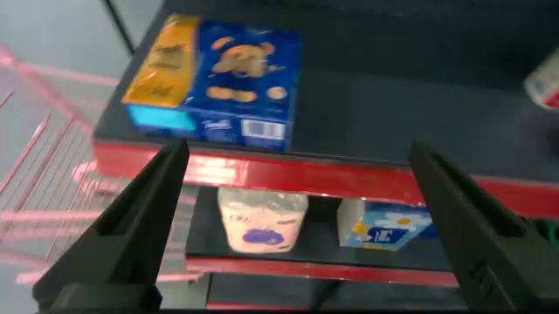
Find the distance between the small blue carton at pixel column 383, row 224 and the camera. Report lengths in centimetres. 58.1
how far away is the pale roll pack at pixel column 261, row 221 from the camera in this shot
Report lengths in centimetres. 56.3
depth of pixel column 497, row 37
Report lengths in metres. 0.445
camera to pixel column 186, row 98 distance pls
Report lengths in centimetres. 27.9
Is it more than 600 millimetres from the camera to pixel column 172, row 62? No.
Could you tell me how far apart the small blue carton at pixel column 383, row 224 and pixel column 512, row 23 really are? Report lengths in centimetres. 40.6
